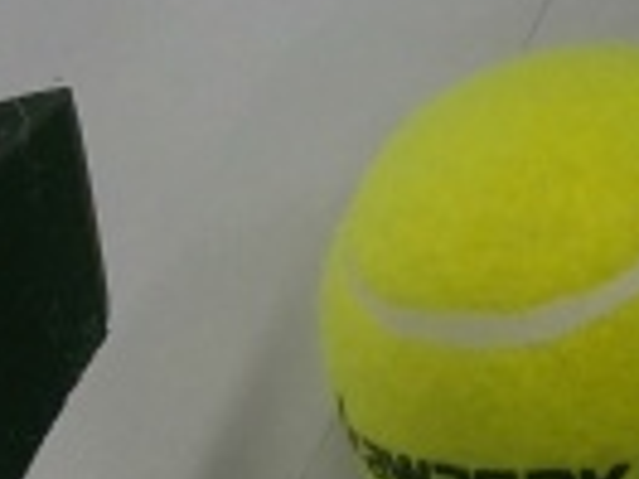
Question: Which is closer to where the photo was taken from, the surface at (626, 278) or the surface at (263, 292)?
Answer: surface at (626, 278)

Question: Camera-wise, the surface at (167, 133) or the surface at (26, 394), which is closer?
Answer: surface at (26, 394)

Question: How much distance separates the camera from the ball seen at (607, 326)? Give it in centimeters. Leave out the unit.
Answer: 9.7

